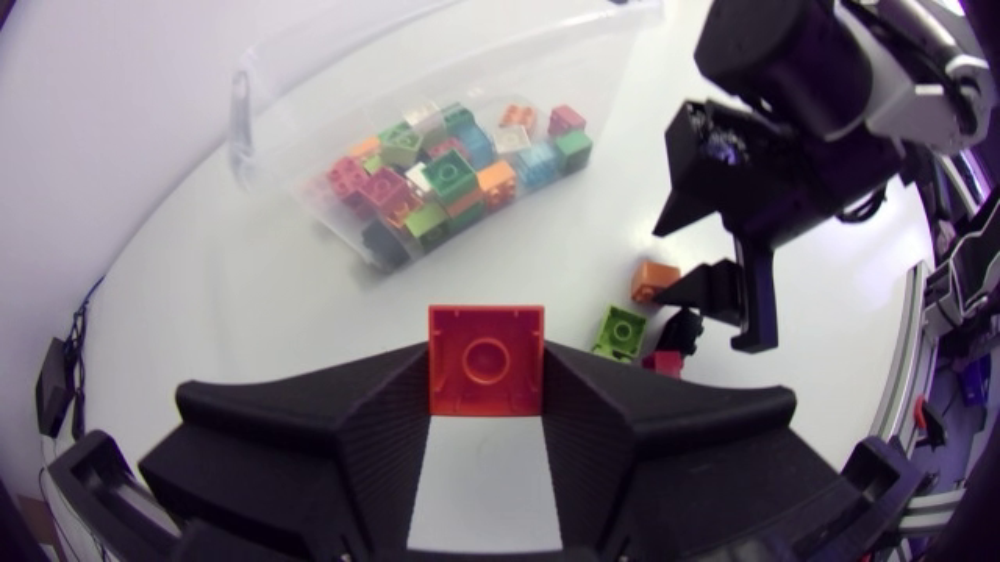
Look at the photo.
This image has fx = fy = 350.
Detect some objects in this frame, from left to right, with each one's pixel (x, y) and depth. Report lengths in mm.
- clear plastic bin: [400, 127]; 167 mm
- green toy block: [403, 149]; 184 mm
- green toy block: [428, 224]; 268 mm
- green toy block: [449, 175]; 231 mm
- green toy block: [457, 116]; 183 mm
- green toy block: [475, 213]; 294 mm
- blue toy block: [478, 145]; 220 mm
- orange toy block: [497, 181]; 271 mm
- orange toy block: [514, 114]; 210 mm
- blue toy block: [536, 167]; 285 mm
- green toy block: [574, 149]; 292 mm
- green toy block: [621, 331]; 243 mm
- orange toy block: [649, 278]; 236 mm

